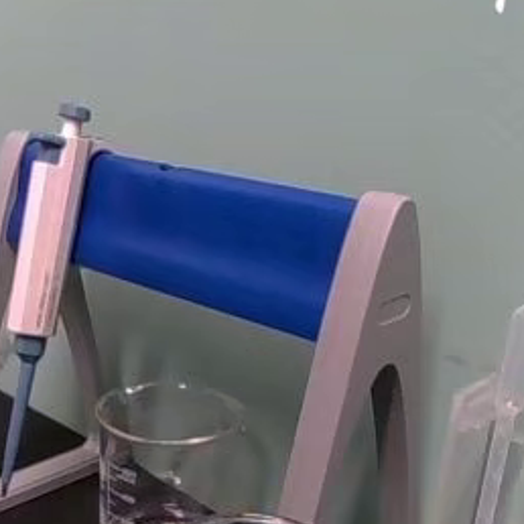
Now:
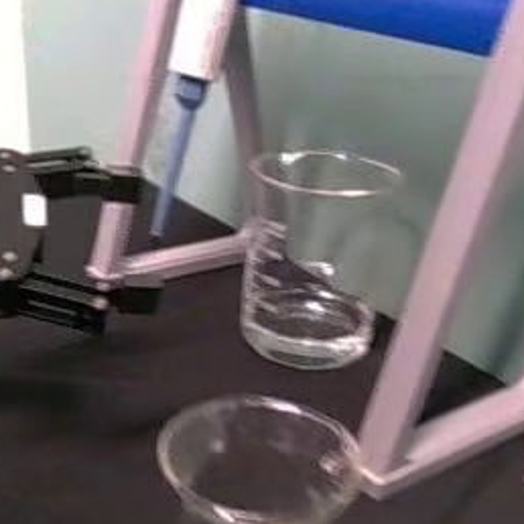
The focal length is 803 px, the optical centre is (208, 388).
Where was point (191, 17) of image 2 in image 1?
[26, 281]
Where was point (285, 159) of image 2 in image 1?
[126, 392]
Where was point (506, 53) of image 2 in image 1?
[330, 341]
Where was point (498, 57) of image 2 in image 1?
[324, 343]
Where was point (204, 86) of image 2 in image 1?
[42, 342]
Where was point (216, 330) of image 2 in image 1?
out of view
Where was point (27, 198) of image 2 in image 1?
out of view
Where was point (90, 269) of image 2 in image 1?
out of view
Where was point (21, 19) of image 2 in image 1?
out of view
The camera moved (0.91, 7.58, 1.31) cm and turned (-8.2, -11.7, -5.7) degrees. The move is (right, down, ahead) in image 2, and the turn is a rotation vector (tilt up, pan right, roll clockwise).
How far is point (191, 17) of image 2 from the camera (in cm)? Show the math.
Same point in image 1: (26, 281)
Lens distortion: small
Corrected for the turn = (26, 281) rotated by (8.2, 11.7, 5.7) degrees = (207, 155)
Disparity in y = 155 − 17 = 138 px
Pixels from centre = 155 − 388 = -233 px
Depth = (focal length × move down − pixels from centre × move ahead) ÷ disparity = (803 × 7.58 − (-233) × 1.31) ÷ 138 = (6086.74 − (-305.23)) ÷ 138 = 6391.97 ÷ 138 = 46.3 cm
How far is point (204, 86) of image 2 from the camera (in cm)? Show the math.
Same point in image 1: (42, 342)
Lens distortion: small
Corrected for the turn = (42, 342) rotated by (8.2, 11.7, 5.7) degrees = (218, 219)
Disparity in y = 219 − 86 = 133 px
Pixels from centre = 219 − 388 = -169 px
Depth = (focal length × move down − pixels from centre × move ahead) ÷ disparity = (803 × 7.58 − (-169) × 1.31) ÷ 133 = (6086.74 − (-221.39)) ÷ 133 = 6308.13 ÷ 133 = 47.4 cm
